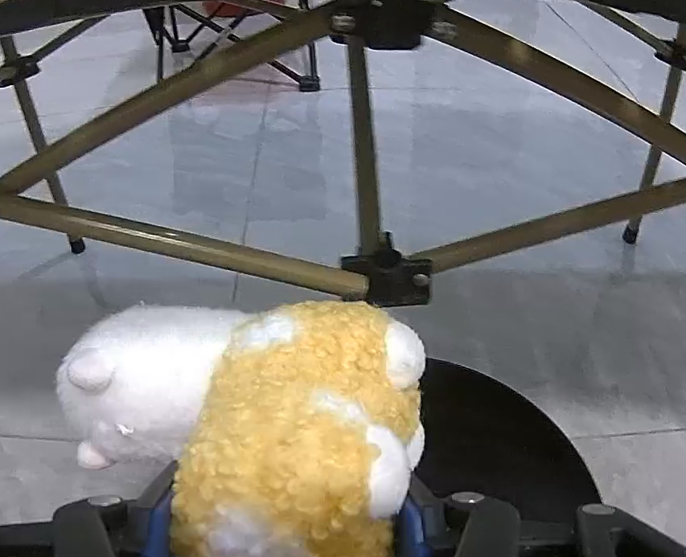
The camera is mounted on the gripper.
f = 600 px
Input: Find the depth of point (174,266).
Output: 791 mm
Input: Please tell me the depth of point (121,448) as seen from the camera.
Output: 158 mm
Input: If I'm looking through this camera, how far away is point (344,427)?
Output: 118 mm
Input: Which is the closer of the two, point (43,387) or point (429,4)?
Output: Point (429,4)
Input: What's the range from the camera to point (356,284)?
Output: 312 mm
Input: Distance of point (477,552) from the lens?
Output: 83 mm
